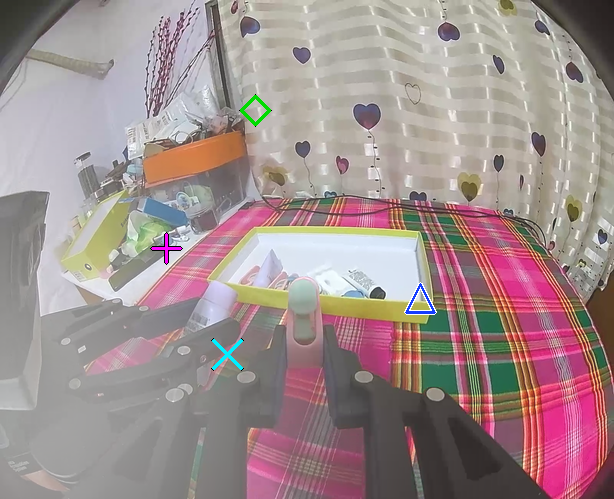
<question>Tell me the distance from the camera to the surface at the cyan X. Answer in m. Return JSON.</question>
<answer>{"value_m": 0.242}</answer>
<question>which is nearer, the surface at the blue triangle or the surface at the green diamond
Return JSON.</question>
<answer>{"value": "surface at the blue triangle"}</answer>
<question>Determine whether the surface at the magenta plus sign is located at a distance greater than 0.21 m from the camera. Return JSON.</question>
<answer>{"value": true}</answer>
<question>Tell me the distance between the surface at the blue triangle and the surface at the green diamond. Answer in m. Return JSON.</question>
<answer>{"value_m": 0.530}</answer>
